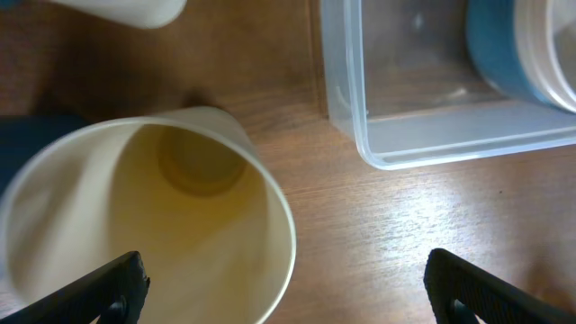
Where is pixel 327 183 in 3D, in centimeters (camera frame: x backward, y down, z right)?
(-28.2, 2.0, 3.7)

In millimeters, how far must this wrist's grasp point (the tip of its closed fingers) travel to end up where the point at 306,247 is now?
210

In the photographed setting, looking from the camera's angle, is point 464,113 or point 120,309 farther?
point 464,113

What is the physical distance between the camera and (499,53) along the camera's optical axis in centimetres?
21.5

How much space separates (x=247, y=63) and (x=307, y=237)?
0.175m

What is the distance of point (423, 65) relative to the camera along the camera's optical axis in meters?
0.265

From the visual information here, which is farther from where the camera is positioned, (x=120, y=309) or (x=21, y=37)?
(x=21, y=37)

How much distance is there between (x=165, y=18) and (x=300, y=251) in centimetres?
23.8

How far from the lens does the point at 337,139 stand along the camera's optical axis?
27.2 cm

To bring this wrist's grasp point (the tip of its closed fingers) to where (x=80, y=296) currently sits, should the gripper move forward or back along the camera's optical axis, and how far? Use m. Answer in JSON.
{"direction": "back", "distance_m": 0.029}

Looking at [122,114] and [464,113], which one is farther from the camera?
[464,113]

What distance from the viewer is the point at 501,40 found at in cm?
20.8

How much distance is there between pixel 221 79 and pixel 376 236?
218 mm

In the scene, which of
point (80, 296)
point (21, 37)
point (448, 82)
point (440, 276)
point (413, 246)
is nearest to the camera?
point (80, 296)

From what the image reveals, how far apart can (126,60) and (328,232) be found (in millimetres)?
236

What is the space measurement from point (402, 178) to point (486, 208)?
11.3 cm

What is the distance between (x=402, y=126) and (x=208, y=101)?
6.93 inches

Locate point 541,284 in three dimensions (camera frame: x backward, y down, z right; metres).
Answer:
(-0.366, 0.154, 0.319)

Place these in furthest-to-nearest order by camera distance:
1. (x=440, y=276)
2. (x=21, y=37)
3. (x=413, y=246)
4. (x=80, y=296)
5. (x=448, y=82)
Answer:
1. (x=413, y=246)
2. (x=448, y=82)
3. (x=21, y=37)
4. (x=440, y=276)
5. (x=80, y=296)

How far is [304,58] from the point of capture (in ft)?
0.814

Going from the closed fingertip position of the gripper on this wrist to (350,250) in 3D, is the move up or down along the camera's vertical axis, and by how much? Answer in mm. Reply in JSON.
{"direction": "down", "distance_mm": 59}

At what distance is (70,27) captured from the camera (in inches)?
8.52

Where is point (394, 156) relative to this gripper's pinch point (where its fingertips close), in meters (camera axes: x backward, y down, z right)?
(-0.087, -0.038, 0.067)

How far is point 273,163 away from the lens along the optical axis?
26.8 centimetres

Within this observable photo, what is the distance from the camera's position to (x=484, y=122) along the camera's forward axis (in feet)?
0.950

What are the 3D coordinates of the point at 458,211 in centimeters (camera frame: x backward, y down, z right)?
(-31.6, 5.3, 18.5)

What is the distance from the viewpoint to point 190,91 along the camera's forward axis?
24.1cm
